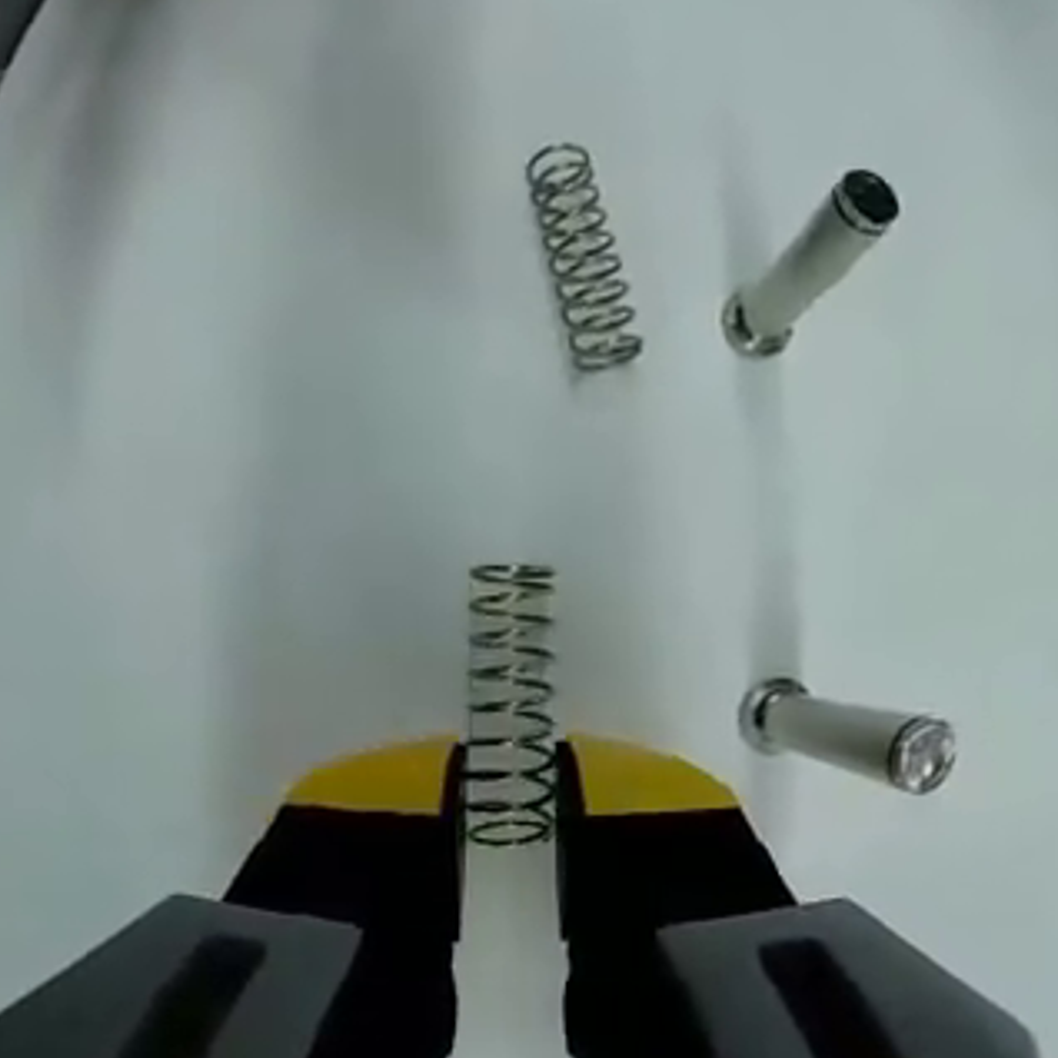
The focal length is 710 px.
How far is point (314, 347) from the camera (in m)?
0.152
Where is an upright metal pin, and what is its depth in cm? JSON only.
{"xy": [850, 733], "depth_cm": 9.5}
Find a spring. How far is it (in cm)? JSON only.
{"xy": [517, 667], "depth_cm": 13.6}
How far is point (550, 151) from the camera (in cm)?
16.5
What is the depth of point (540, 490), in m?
0.145
